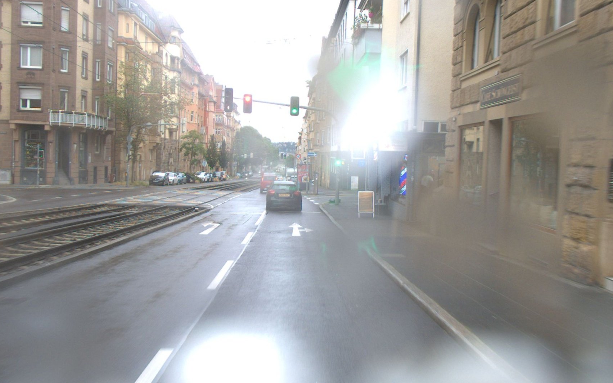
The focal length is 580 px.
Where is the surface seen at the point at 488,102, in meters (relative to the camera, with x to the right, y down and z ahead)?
(4.11, -1.92, 13.09)

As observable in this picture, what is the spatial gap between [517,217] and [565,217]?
2.06 m

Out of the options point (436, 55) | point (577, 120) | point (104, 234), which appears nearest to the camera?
point (577, 120)

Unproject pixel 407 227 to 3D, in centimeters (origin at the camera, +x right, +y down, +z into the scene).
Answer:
(340, 116, 1958)

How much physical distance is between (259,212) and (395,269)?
18.2 m

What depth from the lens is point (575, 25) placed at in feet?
30.4

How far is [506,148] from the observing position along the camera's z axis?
11927 mm

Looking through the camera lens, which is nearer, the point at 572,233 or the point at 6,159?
the point at 572,233

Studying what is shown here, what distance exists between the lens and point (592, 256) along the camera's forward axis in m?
8.45

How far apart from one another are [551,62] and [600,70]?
1592 mm

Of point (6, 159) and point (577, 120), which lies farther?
point (6, 159)

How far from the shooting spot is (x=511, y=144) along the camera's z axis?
38.6 ft

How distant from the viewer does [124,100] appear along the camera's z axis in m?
54.0

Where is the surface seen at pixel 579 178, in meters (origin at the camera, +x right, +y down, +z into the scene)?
(4.14, -0.20, 8.79)

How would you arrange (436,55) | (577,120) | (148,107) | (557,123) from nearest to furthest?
1. (577,120)
2. (557,123)
3. (436,55)
4. (148,107)

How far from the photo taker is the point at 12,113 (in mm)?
46802

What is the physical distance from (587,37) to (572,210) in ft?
8.38

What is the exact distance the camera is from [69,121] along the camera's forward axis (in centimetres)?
4792

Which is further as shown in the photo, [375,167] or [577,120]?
[375,167]

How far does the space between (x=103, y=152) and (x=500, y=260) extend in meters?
52.5

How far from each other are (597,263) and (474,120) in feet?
20.1

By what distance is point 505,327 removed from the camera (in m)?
5.97

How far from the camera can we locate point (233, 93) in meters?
32.8
